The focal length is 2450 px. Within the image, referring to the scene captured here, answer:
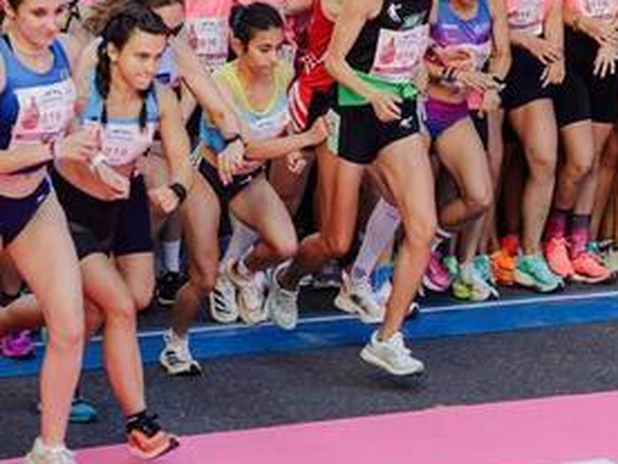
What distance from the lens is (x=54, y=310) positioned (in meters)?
7.60

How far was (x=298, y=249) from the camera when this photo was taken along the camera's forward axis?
387 inches

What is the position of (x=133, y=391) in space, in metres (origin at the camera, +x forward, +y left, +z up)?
(7.91, 0.57, -0.51)

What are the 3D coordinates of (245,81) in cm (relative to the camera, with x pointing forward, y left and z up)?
(933, 24, 57)

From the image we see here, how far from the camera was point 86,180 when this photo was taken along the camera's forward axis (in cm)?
802

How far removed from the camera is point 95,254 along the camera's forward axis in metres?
7.88

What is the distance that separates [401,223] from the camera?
997cm

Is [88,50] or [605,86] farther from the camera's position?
[605,86]

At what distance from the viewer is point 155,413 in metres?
8.78

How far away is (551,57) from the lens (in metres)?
10.4

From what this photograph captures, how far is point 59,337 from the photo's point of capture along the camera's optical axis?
7.62 meters

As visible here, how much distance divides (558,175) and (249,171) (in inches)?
82.5

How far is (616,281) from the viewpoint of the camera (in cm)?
1102

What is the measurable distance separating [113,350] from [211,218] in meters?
1.40

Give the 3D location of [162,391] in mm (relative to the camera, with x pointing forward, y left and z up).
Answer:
(9191, 548, -595)

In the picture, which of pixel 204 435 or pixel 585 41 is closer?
pixel 204 435

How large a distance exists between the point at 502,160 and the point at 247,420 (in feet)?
8.48

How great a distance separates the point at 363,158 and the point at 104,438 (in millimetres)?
1555

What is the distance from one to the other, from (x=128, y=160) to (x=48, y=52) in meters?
0.50

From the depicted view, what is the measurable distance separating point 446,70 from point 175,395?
5.69 feet

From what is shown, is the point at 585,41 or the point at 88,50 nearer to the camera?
the point at 88,50
